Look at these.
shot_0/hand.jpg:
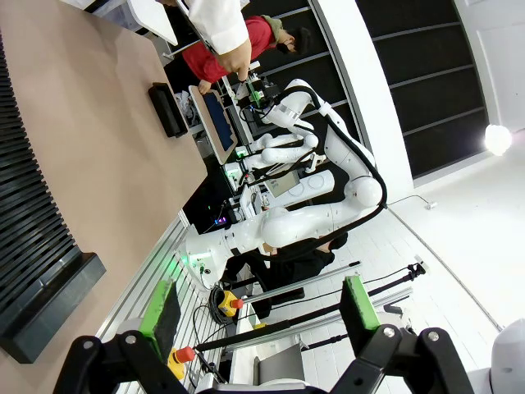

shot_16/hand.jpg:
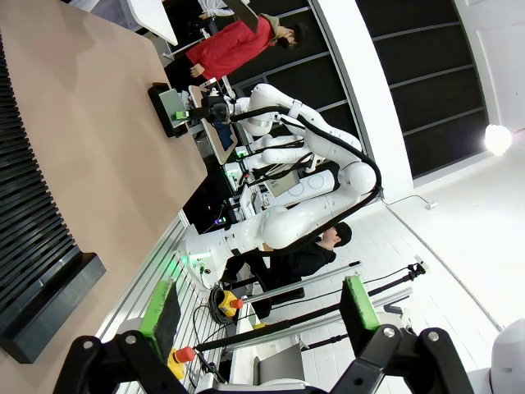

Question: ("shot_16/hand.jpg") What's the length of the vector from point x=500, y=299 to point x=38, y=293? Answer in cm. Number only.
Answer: 337

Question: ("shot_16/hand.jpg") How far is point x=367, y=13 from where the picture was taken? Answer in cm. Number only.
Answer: 397

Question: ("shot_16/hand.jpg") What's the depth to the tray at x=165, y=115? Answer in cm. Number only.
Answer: 84

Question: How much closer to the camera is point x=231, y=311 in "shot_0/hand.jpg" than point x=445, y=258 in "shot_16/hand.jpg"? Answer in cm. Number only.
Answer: 201

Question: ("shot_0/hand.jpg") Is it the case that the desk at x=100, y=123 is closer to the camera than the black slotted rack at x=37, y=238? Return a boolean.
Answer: False

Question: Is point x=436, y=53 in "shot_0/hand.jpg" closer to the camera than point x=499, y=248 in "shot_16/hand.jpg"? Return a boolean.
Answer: False

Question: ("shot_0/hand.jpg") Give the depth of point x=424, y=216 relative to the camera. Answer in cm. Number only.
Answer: 410

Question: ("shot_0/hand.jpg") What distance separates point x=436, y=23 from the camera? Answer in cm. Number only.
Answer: 391

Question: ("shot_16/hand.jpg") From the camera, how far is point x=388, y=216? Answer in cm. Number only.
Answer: 456

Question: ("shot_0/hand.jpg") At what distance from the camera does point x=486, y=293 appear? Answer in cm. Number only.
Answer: 233

